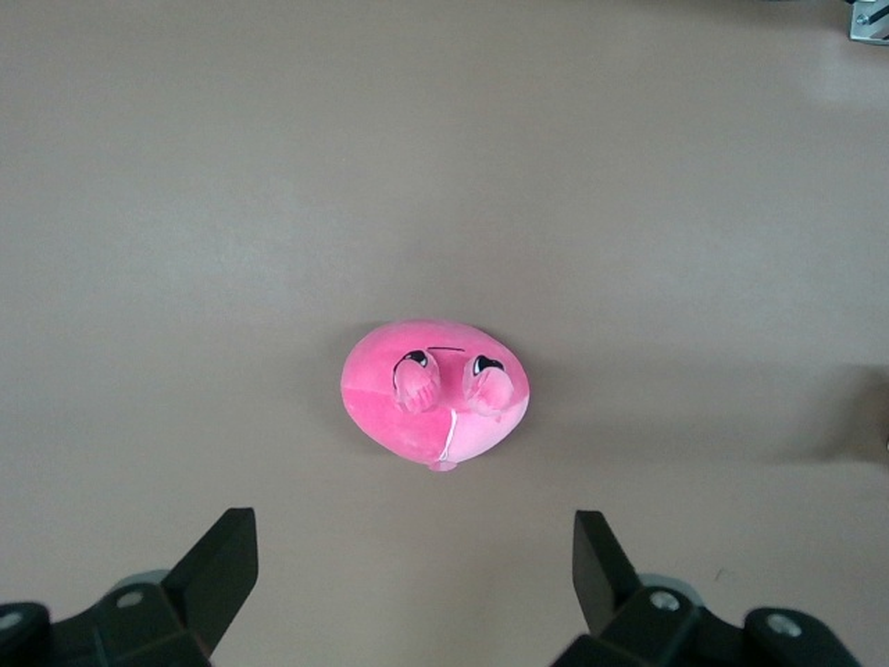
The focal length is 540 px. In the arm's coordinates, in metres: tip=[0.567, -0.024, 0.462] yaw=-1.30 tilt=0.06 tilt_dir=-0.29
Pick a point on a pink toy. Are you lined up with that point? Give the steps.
Pink toy: pixel (434, 388)
Going straight down, the gripper lands at: (425, 402)
Offset right in the picture ≈ 0.007 m
Offset up in the picture ≈ 0.011 m
Picture right, in the arm's axes = (cos(yaw), sin(yaw)) = (cos(-1.30), sin(-1.30)) = (0.267, -0.964)
Picture up, in the arm's axes = (-sin(yaw), cos(yaw)) = (0.964, 0.267)
Move = offset right × picture right + offset up × picture up = 0.007 × (0.267, -0.964) + 0.011 × (0.964, 0.267) = (0.012, -0.004) m
Goal = tip + move = (0.567, -0.024) + (0.012, -0.004) = (0.579, -0.028) m
Distance to move = √(0.012² + (-0.004)²) = 0.013 m
Lined up (within 0.02 m)? 0.013 < 0.02, so yes
